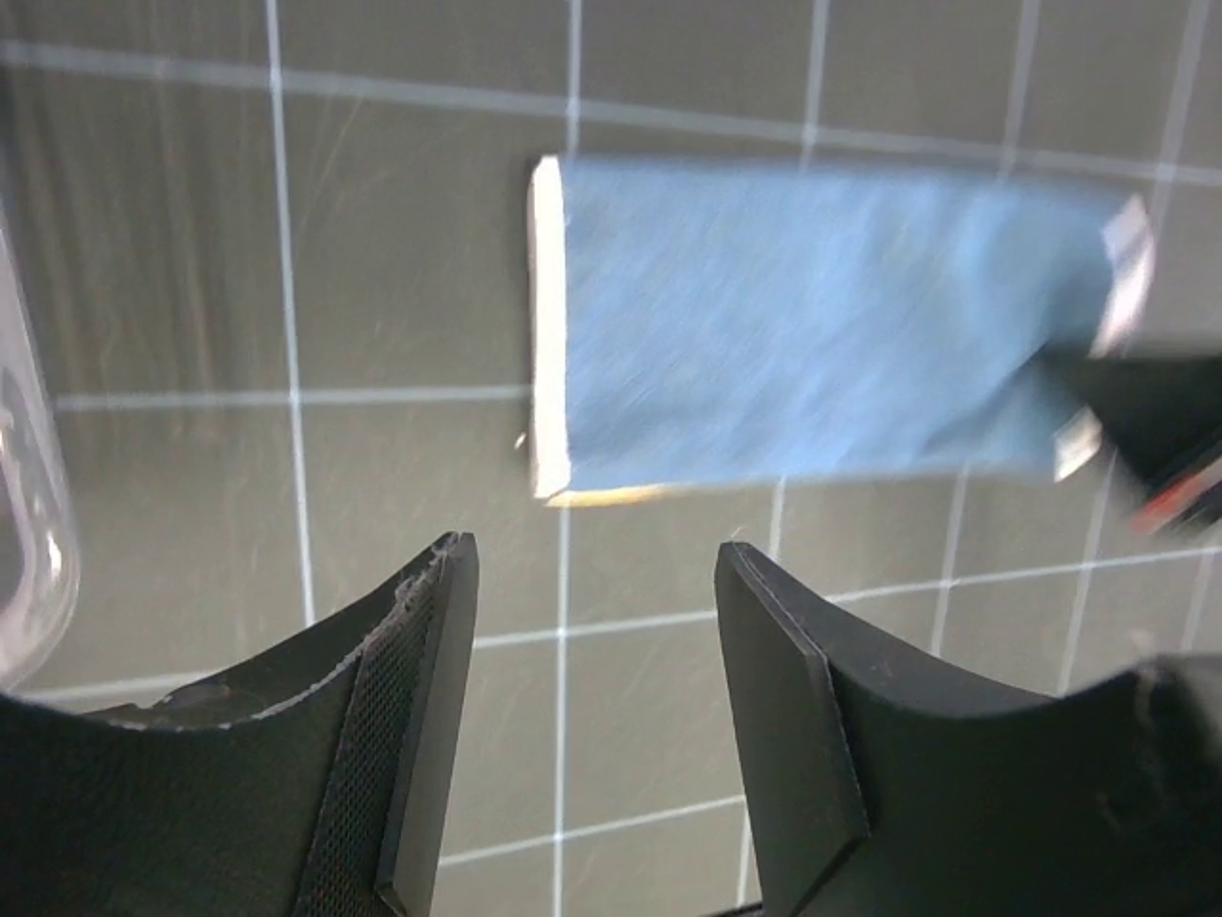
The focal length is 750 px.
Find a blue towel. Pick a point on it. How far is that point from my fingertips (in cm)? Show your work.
Where the fingertips would meet: at (595, 554), depth ≈ 14.9 cm
Blue towel: at (749, 323), depth ≈ 32.5 cm
Ahead = object depth - fingertip depth = 32.5 - 14.9 = 17.6 cm
Right of the fingertips ≈ 6.3 cm
Down from the fingertips ≈ -7.8 cm
Straight-line distance = sqrt(ahead^2 + right^2 + down^2) = sqrt(17.6^2 + 6.3^2 + (-7.8)^2) = 20.3 cm
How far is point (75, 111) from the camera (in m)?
0.23
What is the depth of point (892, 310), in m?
0.34
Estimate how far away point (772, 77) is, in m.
0.30
